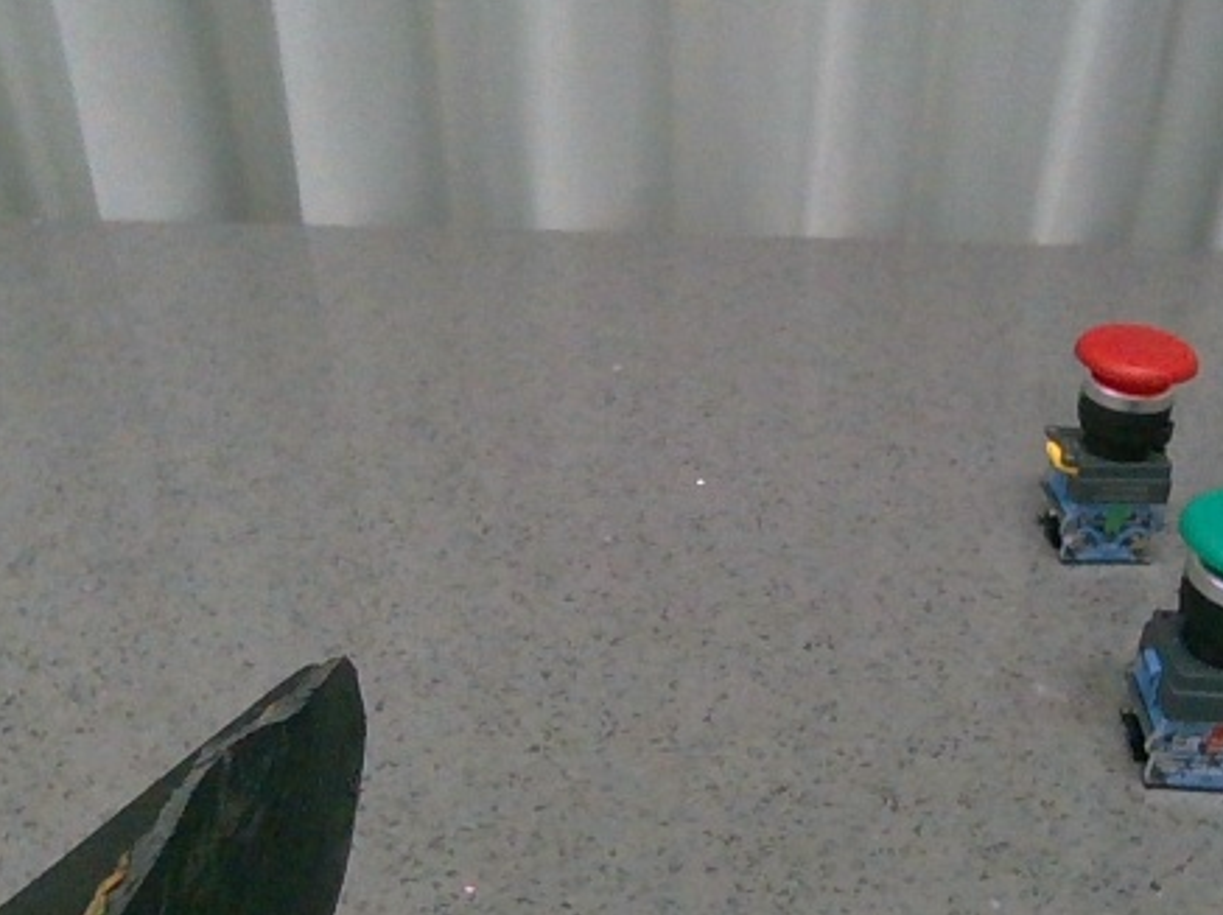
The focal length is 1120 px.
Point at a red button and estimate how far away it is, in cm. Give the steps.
Position in the image: (1140, 362)
Opposite edges: (1078, 359), (1196, 359)
Apparent span = 1196 - 1078 = 118 px
True span ≈ 3.6 cm
Distance from the camera = focal length · true span / apparent span = 1120 · 3.6 / 118 = 34.2 cm
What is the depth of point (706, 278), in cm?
62.9
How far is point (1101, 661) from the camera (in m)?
0.34
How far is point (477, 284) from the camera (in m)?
0.61
